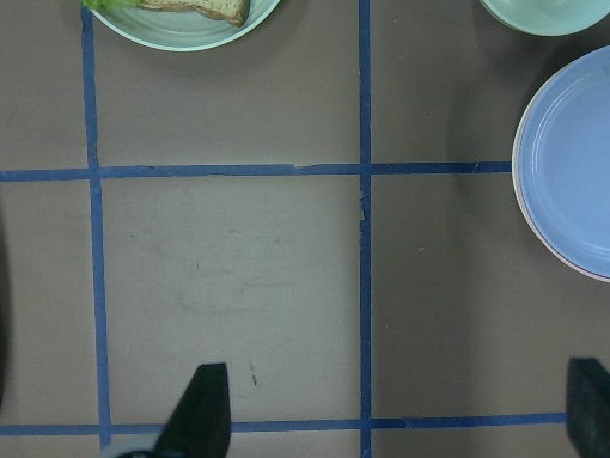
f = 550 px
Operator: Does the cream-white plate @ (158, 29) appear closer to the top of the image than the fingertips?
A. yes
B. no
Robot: A
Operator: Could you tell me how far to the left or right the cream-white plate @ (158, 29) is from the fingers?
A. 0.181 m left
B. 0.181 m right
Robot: A
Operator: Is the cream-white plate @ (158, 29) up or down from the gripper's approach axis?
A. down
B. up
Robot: B
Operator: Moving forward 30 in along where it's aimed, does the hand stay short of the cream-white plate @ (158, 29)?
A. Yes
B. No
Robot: B
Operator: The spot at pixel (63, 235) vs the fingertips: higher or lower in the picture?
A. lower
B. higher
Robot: B
